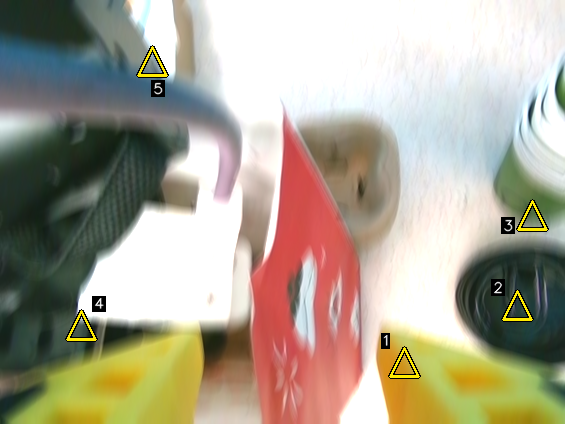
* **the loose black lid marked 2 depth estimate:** 26.1 centimeters
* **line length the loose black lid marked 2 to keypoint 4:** 29.1 centimeters
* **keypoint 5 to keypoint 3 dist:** 30.3 centimeters
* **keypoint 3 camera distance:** 28.2 centimeters
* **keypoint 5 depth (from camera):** 12.0 centimeters
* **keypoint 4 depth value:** 16.0 centimeters
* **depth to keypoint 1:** 7.3 centimeters
